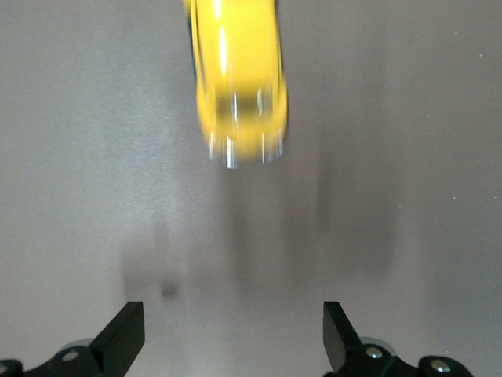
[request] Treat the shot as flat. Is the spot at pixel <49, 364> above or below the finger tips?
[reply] below
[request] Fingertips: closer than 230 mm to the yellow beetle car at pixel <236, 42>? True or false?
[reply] true
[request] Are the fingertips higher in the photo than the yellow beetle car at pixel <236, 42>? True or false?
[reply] false
